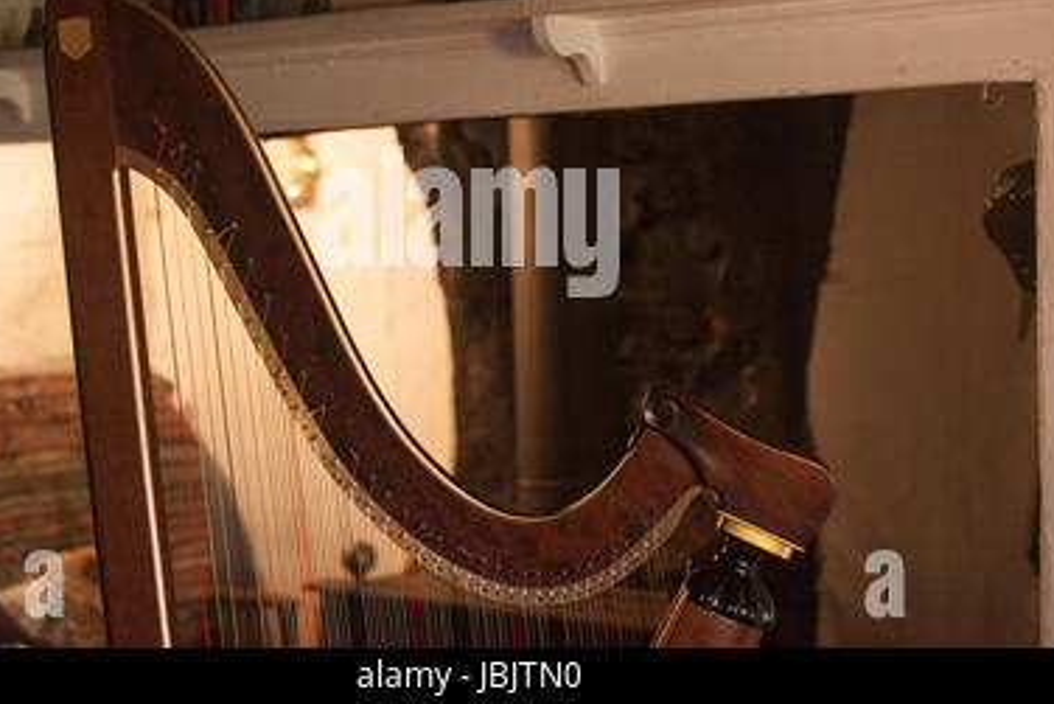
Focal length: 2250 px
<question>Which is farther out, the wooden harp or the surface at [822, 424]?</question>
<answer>The surface at [822, 424].</answer>
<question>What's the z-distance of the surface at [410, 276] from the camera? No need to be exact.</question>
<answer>2.7 m.</answer>
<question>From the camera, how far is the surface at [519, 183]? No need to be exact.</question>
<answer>2.6 m.</answer>
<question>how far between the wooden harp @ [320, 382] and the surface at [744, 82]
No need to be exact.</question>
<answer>0.7 m.</answer>
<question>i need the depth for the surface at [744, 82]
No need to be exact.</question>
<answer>2.5 m.</answer>
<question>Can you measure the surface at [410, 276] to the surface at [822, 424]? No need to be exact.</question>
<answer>0.6 m.</answer>
